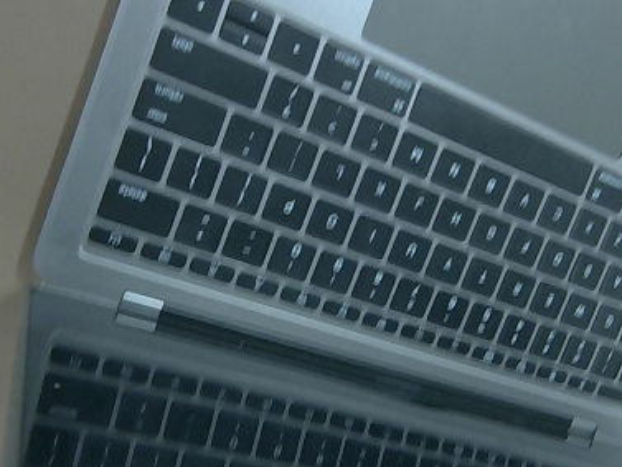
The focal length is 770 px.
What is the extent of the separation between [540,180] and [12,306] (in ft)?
0.721

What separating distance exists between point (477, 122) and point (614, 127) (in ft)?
0.229

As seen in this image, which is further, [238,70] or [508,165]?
[508,165]

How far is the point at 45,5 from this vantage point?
0.269 meters

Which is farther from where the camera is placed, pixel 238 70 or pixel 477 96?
pixel 477 96

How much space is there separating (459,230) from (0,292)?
0.595ft

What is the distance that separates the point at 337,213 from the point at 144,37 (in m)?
0.097

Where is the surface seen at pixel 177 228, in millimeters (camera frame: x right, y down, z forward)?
(-50, -2, 289)

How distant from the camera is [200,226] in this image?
29.2 centimetres

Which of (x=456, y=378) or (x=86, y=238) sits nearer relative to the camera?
(x=86, y=238)

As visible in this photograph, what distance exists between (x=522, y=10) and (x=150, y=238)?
0.175 metres

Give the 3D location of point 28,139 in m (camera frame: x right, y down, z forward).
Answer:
(-0.099, -0.033, 0.276)

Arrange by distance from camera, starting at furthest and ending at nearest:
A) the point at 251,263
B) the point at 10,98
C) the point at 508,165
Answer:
1. the point at 508,165
2. the point at 251,263
3. the point at 10,98

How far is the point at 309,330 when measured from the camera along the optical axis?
0.313 meters

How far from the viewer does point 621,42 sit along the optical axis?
331mm

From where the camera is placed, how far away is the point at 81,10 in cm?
27.3

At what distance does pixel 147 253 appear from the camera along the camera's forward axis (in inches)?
11.34

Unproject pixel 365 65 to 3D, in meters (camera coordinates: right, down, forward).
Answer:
(0.021, -0.065, 0.299)

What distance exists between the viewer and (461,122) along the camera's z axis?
31.5cm

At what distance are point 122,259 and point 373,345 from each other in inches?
4.30

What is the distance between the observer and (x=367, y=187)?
0.308 meters

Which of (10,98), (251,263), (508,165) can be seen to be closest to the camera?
(10,98)

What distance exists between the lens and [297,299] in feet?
1.016
